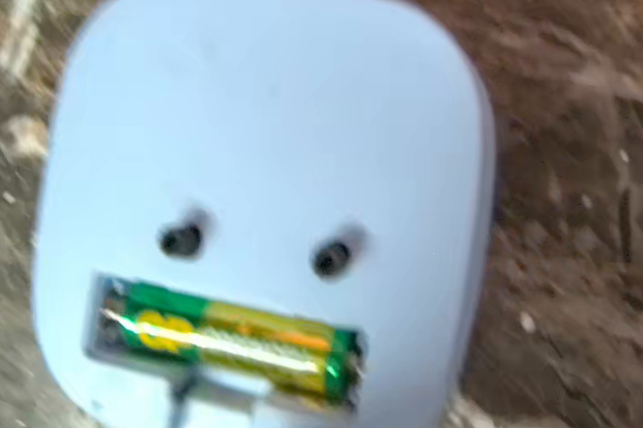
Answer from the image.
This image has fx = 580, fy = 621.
longest side of the battery seen at (303, 355):
5.6 centimetres
the battery seen at (303, 355) width:
1.2 centimetres
range to the battery seen at (303, 355):
10.9 centimetres
